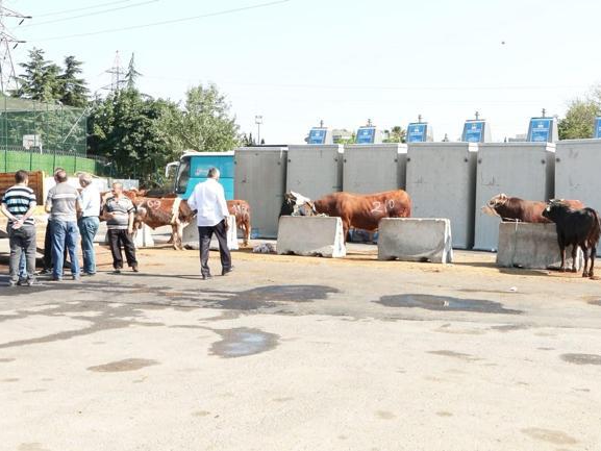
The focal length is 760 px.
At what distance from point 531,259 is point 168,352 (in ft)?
36.0

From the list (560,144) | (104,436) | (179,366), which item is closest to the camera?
(104,436)

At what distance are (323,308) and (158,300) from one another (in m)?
2.41

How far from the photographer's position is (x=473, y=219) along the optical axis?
21.9 m

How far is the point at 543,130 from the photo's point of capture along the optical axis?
23.8 meters

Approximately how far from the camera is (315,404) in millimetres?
5398

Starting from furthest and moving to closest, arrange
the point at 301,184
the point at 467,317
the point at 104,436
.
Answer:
the point at 301,184 > the point at 467,317 > the point at 104,436

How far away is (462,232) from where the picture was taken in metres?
21.8

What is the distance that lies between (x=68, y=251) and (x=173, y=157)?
131 feet

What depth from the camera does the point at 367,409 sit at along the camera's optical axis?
527cm

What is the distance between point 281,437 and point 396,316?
493 centimetres

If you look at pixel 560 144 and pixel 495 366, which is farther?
pixel 560 144

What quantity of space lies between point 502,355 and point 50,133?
44.8m

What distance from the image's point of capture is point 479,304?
10.6 metres

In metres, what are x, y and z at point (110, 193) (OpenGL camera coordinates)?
(-4.10, 0.70, -16.32)

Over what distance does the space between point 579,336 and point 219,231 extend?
23.3 feet

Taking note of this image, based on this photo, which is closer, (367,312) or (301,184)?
(367,312)

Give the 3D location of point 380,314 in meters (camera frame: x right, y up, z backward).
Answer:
(1.01, -1.12, -9.61)

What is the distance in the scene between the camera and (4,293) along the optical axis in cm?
1147

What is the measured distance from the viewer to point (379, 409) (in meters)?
5.27

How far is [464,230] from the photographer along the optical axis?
2177cm

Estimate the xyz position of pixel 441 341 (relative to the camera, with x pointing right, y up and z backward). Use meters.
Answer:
(1.43, -1.18, -7.78)

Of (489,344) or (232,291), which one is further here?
(232,291)
